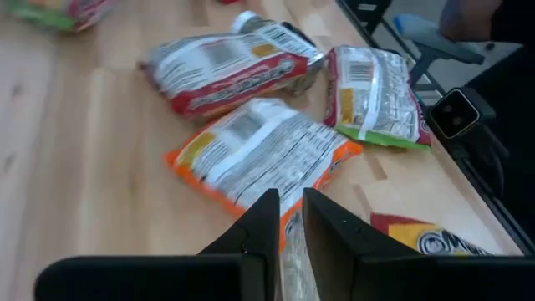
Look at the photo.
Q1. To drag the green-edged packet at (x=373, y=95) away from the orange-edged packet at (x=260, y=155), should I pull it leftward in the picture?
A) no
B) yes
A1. A

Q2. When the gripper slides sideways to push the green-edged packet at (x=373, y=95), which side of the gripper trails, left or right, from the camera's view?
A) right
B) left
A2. B

